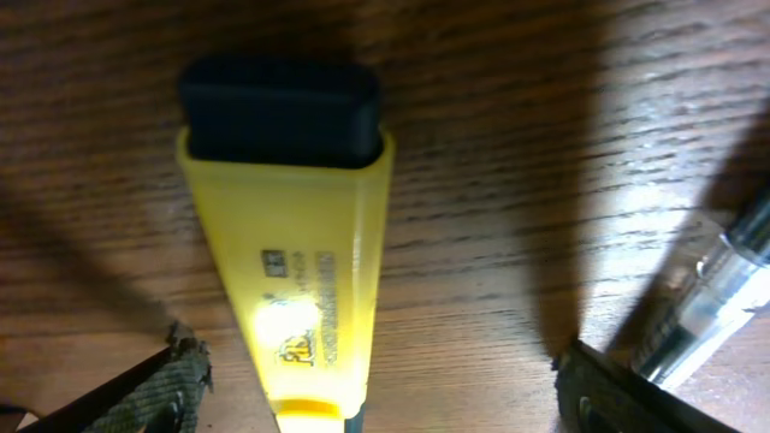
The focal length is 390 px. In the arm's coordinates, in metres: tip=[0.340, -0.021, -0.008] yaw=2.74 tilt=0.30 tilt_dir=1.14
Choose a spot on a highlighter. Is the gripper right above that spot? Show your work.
Highlighter: at (284, 146)
Spot straight below the gripper: (380, 345)
Offset right in the image ≈ -0.012 m
Offset up in the image ≈ 0.063 m
Image right, in the arm's axes = (cos(yaw), sin(yaw)) = (cos(2.74), sin(2.74)) = (-0.920, 0.391)
Image up, in the arm's axes = (-sin(yaw), cos(yaw)) = (-0.391, -0.920)
Move = offset right * image right + offset up * image up = -0.012 * (-0.920, 0.391) + 0.063 * (-0.391, -0.920) = (-0.014, -0.063) m
New position = tip + move = (0.340, -0.021) + (-0.014, -0.063) = (0.326, -0.084) m
Distance to move = sqrt((-0.014)^2 + (-0.063)^2) = 0.065 m
Lined up (within 0.02 m)? 0.065 >= 0.02, so no
